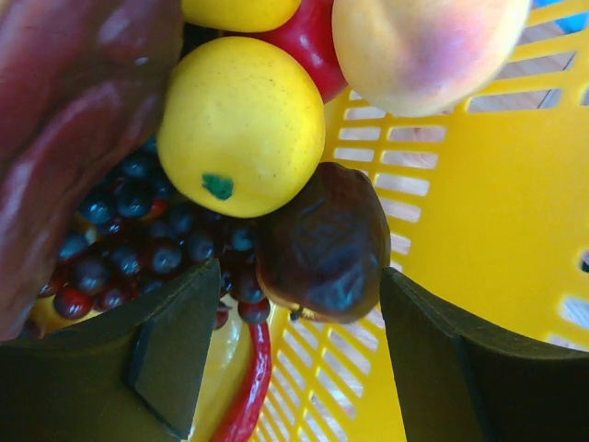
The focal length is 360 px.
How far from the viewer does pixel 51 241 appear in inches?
5.43

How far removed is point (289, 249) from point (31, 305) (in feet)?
0.375

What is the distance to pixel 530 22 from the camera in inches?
6.06

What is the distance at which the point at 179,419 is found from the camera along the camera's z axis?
10.3 cm

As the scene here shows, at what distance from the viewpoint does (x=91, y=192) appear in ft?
0.601

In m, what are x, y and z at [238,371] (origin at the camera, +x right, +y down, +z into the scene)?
(-0.050, 0.121, 0.294)

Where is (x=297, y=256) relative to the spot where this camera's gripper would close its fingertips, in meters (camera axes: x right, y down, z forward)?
(0.000, -0.003, 0.020)

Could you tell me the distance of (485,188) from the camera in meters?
0.163

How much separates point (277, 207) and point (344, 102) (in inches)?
4.70

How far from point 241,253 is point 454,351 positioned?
15.3 cm

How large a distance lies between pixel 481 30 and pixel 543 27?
5.6 centimetres

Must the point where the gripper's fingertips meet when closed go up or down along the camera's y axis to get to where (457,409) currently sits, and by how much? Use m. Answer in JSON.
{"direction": "down", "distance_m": 0.019}

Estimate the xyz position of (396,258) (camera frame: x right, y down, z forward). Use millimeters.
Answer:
(54, 19, 203)

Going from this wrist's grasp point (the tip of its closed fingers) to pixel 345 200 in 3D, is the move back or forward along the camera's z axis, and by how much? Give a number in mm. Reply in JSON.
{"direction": "forward", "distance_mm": 27}

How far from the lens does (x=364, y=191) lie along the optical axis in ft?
0.599

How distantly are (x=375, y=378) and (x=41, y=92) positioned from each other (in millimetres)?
198

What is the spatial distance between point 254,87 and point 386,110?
0.198 feet

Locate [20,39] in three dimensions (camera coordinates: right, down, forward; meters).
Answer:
(-0.071, -0.047, 0.090)

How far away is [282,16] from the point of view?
15.3 centimetres

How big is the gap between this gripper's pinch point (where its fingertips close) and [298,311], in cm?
3.6

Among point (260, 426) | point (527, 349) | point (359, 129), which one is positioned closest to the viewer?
point (527, 349)

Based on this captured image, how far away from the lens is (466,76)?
0.431 feet

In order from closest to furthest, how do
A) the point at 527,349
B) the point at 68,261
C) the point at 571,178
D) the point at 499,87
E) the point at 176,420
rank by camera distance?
the point at 527,349 < the point at 176,420 < the point at 571,178 < the point at 499,87 < the point at 68,261

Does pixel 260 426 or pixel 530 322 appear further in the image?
pixel 260 426

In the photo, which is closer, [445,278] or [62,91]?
[62,91]

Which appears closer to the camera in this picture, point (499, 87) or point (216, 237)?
point (499, 87)

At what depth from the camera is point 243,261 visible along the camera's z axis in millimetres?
211
